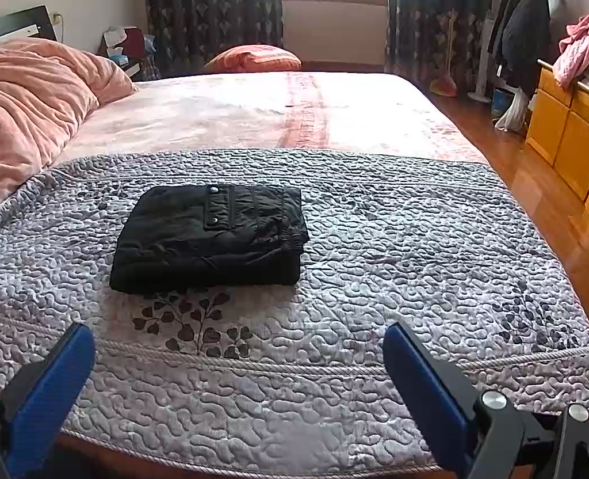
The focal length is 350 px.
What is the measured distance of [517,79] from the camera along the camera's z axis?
2.04 meters

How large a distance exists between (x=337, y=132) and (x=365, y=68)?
2456 mm

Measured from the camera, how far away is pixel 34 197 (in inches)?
28.73

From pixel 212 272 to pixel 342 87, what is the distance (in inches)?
46.82

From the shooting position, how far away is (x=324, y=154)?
3.044 ft

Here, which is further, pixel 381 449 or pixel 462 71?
pixel 462 71

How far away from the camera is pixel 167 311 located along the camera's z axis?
529mm

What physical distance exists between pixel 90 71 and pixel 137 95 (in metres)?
0.25

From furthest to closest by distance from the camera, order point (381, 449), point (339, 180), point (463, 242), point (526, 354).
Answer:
point (339, 180) → point (463, 242) → point (526, 354) → point (381, 449)

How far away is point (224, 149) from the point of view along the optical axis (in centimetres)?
94.0

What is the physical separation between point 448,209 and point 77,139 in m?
1.20

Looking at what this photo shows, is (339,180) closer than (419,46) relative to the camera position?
Yes

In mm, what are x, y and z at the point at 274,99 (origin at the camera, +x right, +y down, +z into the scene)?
(-65, -540, 1294)

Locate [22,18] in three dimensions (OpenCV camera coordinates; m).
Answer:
(-1.428, -1.226, 1.208)

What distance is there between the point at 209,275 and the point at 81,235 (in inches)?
13.32

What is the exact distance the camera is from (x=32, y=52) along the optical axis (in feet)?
3.04

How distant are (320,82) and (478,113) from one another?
2.03m

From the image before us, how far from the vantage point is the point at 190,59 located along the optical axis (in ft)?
9.63

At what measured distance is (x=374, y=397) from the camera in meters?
0.45

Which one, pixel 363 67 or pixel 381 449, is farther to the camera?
pixel 363 67

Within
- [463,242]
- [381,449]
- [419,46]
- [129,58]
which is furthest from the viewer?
[419,46]

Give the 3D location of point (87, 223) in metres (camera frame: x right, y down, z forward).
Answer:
(-0.451, -0.033, 0.682)

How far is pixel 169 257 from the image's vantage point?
1.735 feet
